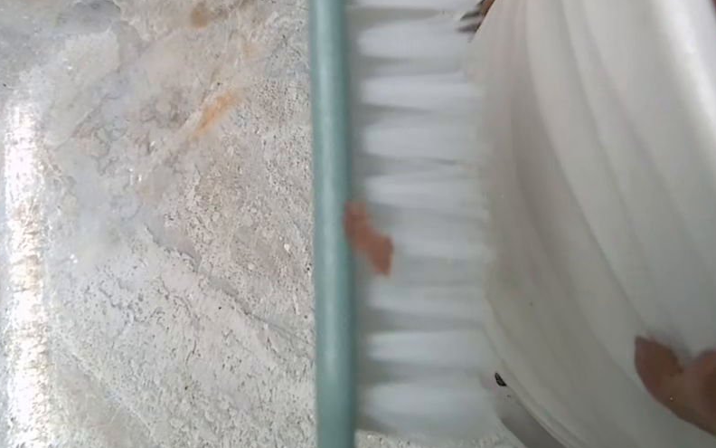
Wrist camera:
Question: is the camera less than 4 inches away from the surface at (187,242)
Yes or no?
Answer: No.

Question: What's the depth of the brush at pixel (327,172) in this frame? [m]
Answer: Maybe 0.08 meters.

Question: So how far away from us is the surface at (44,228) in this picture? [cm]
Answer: The depth is 22 centimeters.

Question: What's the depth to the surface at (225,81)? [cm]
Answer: Roughly 24 centimeters from the viewpoint.

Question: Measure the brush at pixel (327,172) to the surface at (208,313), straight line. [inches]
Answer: roughly 6 inches

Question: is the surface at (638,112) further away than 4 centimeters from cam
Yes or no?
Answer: Yes.

